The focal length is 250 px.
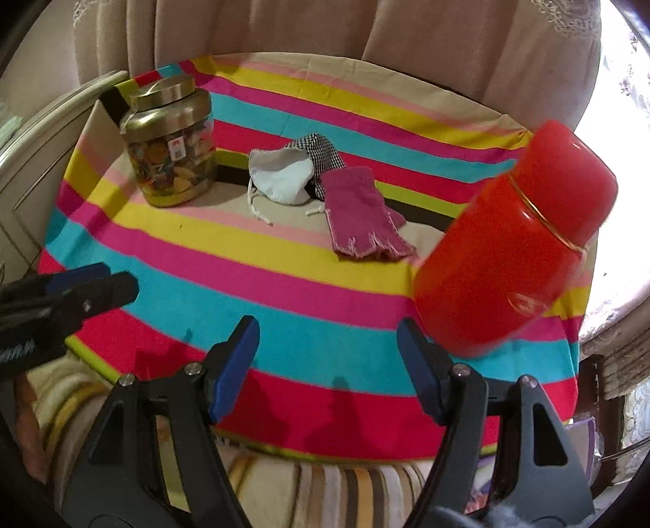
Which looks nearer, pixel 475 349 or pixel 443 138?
pixel 475 349

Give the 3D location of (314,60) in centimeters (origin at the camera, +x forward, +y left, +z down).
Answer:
(41.2, 3.0, -40.9)

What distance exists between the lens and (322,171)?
33.6 centimetres

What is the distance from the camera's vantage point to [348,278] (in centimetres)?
27.1

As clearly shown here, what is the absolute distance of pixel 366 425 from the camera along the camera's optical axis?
18.0 centimetres

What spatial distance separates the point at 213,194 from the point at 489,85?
23.91 inches

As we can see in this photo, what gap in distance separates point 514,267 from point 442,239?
9.5 centimetres

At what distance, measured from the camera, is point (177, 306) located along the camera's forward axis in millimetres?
221

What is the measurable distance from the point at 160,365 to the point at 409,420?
0.779ft

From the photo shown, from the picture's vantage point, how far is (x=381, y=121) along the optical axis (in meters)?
0.46

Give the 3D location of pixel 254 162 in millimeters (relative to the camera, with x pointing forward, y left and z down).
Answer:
(320, 103, -128)

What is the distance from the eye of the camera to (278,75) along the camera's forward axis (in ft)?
1.41

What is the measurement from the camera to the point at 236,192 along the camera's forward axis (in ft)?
1.11

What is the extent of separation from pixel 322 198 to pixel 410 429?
0.30 meters

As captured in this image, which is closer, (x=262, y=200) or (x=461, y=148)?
(x=262, y=200)

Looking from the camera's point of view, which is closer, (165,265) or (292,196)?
(165,265)

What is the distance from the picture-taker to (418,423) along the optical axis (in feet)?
0.60

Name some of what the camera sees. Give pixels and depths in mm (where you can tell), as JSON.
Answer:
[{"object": "black-and-white checked cloth", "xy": [319, 154], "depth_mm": 323}, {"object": "gold-lidded glass jar", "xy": [171, 141]}, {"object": "striped cushion", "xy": [325, 492]}, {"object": "magenta glove", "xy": [360, 215], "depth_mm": 316}, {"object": "red flask", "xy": [512, 239], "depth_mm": 139}]
